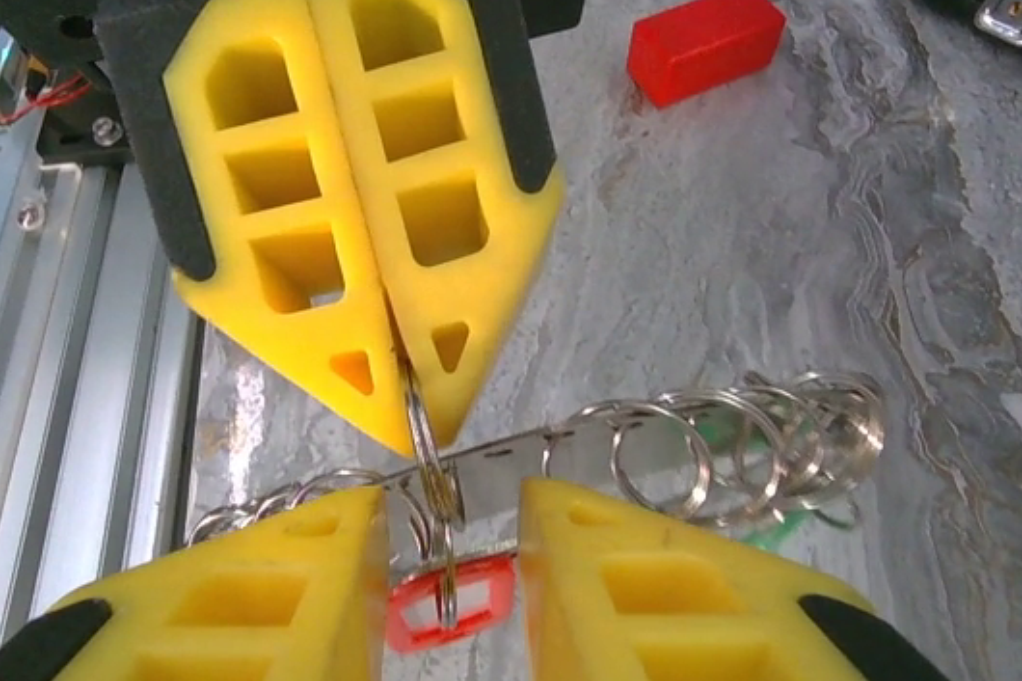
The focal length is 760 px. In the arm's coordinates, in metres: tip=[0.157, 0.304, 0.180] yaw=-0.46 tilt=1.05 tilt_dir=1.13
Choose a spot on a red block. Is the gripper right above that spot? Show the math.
Red block: pixel (689, 49)
Going straight down, the gripper lands at: (478, 659)
Gap right in the image ~ 0.098 m
Gap up in the image ~ 0.221 m
Image right, in the arm's axes = (cos(yaw), sin(yaw)) = (cos(-0.46), sin(-0.46)) = (0.896, -0.444)
Image up, in the arm's axes = (-sin(yaw), cos(yaw)) = (0.444, 0.896)
Move = gap right * image right + gap up * image up = 0.098 * (0.896, -0.444) + 0.221 * (0.444, 0.896) = (0.186, 0.155) m
Goal = tip + move = (0.157, 0.304) + (0.186, 0.155) = (0.343, 0.459) m
Length of the move = sqrt(0.186**2 + 0.155**2) = 0.242 m
Lined up (within 0.02 m)? 0.242 >= 0.02, so no
